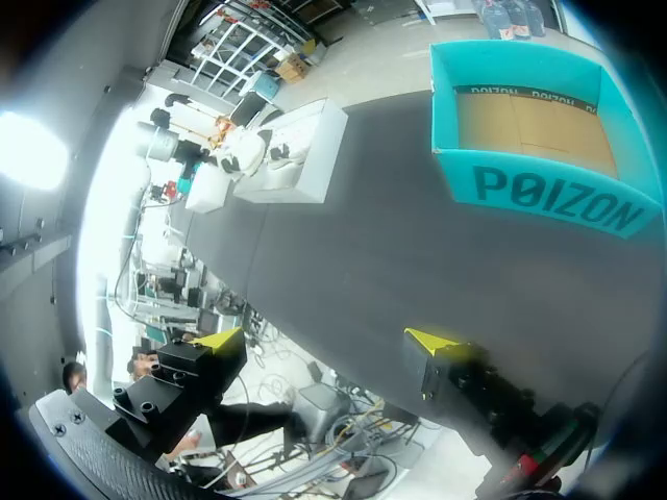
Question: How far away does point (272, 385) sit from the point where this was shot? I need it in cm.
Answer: 164.9 centimeters

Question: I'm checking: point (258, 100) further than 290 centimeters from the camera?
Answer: no

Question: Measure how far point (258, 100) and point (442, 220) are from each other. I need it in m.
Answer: 1.603 meters

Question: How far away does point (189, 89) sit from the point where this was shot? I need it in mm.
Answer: 2863 millimeters

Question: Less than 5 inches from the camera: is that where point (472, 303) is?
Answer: no

